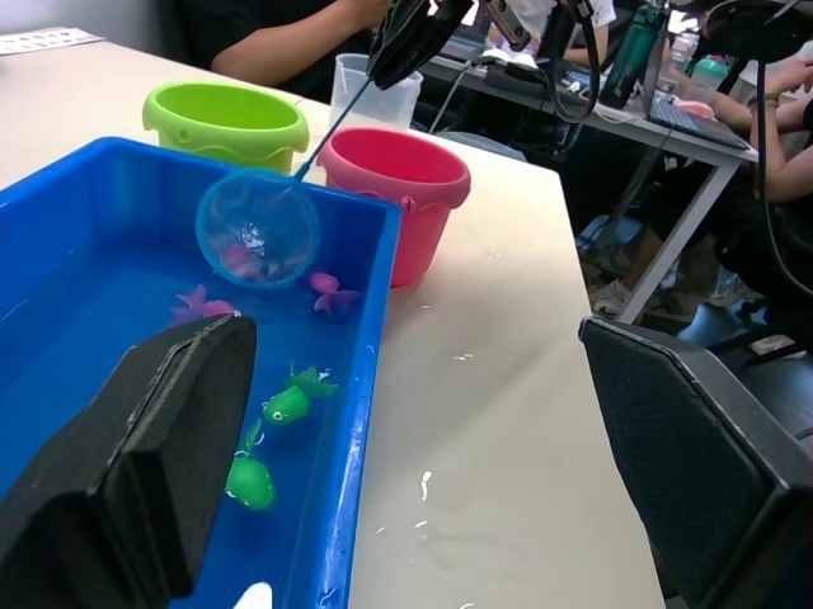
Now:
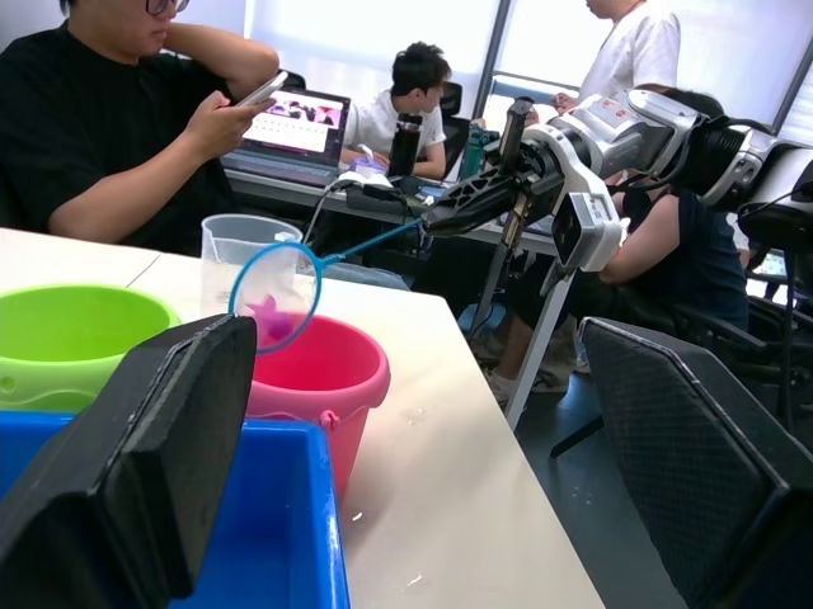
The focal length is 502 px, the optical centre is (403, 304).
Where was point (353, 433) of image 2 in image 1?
[431, 230]
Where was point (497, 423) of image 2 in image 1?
[575, 277]
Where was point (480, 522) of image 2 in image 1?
[531, 338]
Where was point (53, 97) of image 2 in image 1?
out of view
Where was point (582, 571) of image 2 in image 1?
hidden
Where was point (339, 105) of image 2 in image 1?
out of view
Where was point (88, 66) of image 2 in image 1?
out of view
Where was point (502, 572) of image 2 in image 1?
[537, 372]
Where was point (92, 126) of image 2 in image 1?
out of view
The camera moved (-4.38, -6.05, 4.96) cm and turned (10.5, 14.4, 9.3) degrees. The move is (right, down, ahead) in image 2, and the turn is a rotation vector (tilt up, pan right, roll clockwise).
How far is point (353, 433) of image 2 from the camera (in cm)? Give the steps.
Same point in image 1: (431, 230)
Lens distortion: small
Without the rotation = (431, 230) rotated by (-10.5, -14.4, -9.3) degrees = (299, 329)
Disparity in y = 329 − 433 = -104 px
Pixels from centre = 329 − 304 = 25 px
Depth = (focal length × move down − pixels from centre × move ahead) / disparity = (502 × (-6.05) − 25 × 4.96) / (-104) = (-3037.1 − 124) / (-104) = -3161.1 / (-104) = 30.4 cm
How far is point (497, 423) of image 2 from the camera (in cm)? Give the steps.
Same point in image 1: (575, 277)
Lens distortion: small
Without the rotation = (575, 277) rotated by (-10.5, -14.4, -9.3) degrees = (444, 352)
Disparity in y = 352 − 423 = -71 px
Pixels from centre = 352 − 304 = 48 px
Depth = (focal length × move down − pixels from centre × move ahead) / disparity = (502 × (-6.05) − 48 × 4.96) / (-71) = (-3037.1 − 238.08) / (-71) = -3275.18 / (-71) = 46.1 cm
